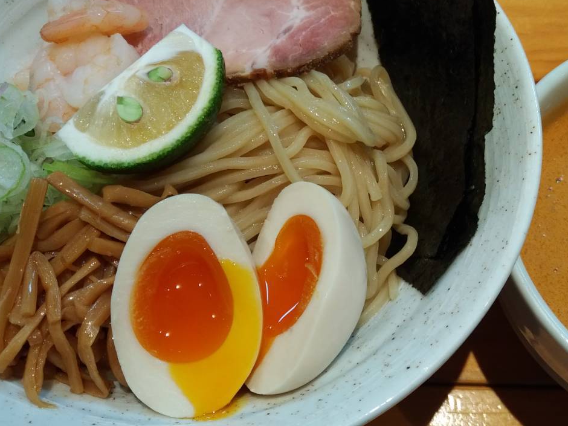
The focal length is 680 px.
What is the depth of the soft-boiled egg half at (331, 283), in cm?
18.2
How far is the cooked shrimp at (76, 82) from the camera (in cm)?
21.0
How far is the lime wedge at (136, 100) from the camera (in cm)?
19.6
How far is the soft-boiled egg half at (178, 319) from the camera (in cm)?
17.9
